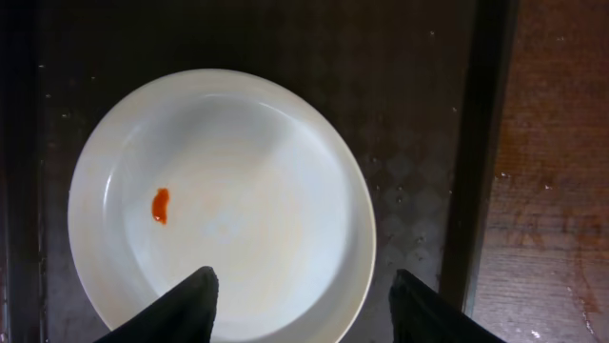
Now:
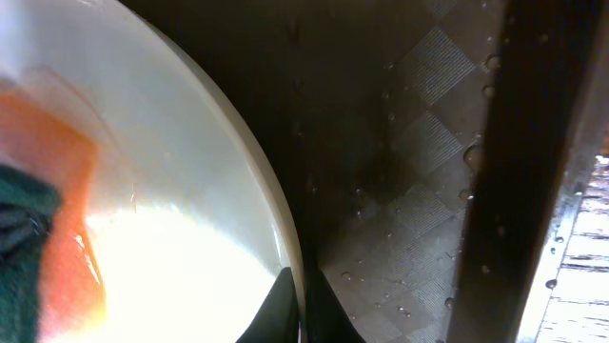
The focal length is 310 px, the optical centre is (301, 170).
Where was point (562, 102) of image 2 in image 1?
[482, 154]
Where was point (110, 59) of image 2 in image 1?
[278, 117]
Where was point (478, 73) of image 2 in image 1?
[452, 140]
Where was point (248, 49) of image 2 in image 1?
[355, 121]
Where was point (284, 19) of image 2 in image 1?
[374, 111]
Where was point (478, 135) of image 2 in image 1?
[452, 165]
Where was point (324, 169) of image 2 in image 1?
[384, 178]
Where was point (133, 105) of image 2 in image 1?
[284, 140]
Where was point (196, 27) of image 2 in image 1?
[331, 108]
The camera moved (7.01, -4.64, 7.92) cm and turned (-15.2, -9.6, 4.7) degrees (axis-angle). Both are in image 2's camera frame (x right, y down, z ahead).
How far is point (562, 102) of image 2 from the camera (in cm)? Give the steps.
Match in image 1: (482, 154)
Lens distortion: small
With the camera's turn undone = (482, 154) rotated by (15.2, 9.6, -4.7) degrees = (569, 40)
Shift in y = 40 - 102 = -62 px
Pixels from centre = 40 - 170 = -130 px
Depth = (focal length · move down - pixels from centre · move ahead) / shift = (310 · (-4.64) - (-130) · 7.92) / (-62) = (-1438.4 - (-1029.6)) / (-62) = -408.8 / (-62) = 6.6 cm
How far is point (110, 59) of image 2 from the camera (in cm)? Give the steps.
Match in image 1: (278, 117)
Lens distortion: small
With the camera's turn undone = (278, 117) rotated by (15.2, 9.6, -4.7) degrees = (322, 26)
Shift in x = 322 - 110 = 212 px
Pixels from centre = 322 - 301 = 21 px
Depth = (focal length · move right - pixels from centre · move ahead) / shift = (310 · 7.01 - 21 · 7.92) / 212 = (2173.1 - 166.32) / 212 = 2006.78 / 212 = 9.5 cm
